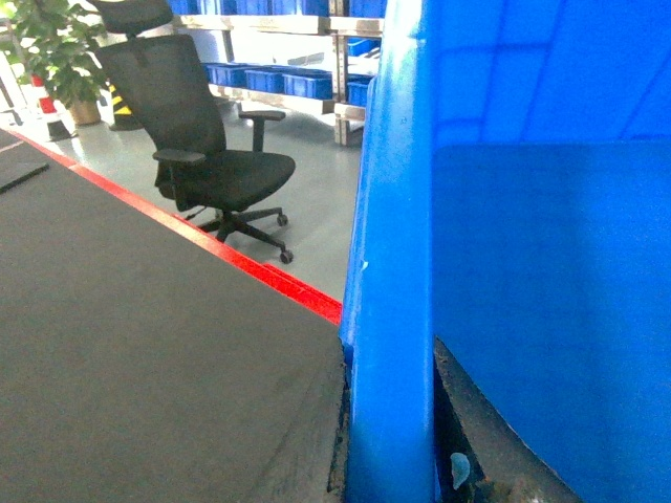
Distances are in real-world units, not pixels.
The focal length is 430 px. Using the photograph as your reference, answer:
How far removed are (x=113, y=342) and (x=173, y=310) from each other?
8.2cm

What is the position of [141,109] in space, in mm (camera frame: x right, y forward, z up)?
(-856, 1765, 638)

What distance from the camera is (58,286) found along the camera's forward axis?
2.125 ft

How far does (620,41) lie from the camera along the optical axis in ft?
0.724

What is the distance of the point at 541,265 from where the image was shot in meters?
0.254

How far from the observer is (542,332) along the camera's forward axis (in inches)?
9.31

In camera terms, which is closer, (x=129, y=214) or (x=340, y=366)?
(x=340, y=366)

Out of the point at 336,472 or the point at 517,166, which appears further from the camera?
the point at 517,166

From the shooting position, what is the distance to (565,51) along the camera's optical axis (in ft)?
0.759

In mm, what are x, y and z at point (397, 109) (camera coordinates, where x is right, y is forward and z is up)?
(14, 118, 42)

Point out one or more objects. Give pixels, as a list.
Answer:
- office chair (200, 137)

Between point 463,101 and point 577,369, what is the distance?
0.566 feet

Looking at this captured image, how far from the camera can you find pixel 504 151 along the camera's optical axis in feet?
0.961

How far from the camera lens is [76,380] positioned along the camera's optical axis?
1.582 ft

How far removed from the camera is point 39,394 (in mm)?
468

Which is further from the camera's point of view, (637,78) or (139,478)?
(139,478)

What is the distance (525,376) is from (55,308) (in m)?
0.633

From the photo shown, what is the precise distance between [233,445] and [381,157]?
377mm
